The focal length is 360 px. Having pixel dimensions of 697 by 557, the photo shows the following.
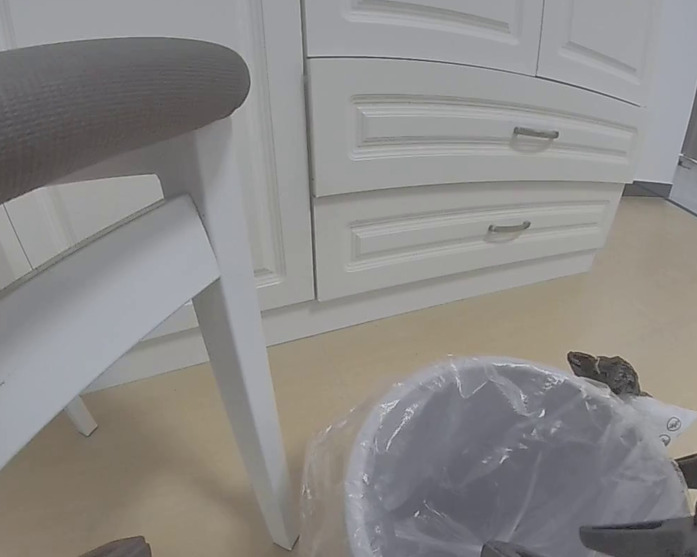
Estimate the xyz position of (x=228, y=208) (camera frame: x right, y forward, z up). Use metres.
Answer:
(-0.051, 0.154, 0.032)

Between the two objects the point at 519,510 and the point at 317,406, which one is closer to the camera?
the point at 519,510

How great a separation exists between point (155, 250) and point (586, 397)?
0.962ft

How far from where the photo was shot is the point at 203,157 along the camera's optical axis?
5.34 inches

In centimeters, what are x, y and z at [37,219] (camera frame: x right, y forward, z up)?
(-38.7, 37.4, 9.7)

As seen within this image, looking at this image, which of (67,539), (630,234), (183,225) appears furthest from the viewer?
(630,234)

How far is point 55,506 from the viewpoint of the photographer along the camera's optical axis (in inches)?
13.14

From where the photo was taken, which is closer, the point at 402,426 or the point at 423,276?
the point at 402,426

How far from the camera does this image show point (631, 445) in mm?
211

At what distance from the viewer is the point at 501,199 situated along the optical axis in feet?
2.193

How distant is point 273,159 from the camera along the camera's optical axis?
18.96 inches

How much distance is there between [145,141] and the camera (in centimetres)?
9.2

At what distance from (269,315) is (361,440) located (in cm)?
44.0

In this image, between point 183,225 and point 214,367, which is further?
point 214,367

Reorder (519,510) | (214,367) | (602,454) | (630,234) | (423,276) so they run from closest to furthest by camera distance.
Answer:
(214,367)
(602,454)
(519,510)
(423,276)
(630,234)

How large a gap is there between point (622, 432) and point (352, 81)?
476 millimetres

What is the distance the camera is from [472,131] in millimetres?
564

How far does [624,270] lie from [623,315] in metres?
0.298

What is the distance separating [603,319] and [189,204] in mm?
897

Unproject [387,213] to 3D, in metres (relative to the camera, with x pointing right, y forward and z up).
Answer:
(0.062, 0.592, 0.104)

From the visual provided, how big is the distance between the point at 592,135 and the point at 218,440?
0.879 meters

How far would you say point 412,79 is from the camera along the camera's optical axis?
489 millimetres

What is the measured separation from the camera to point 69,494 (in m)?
0.354
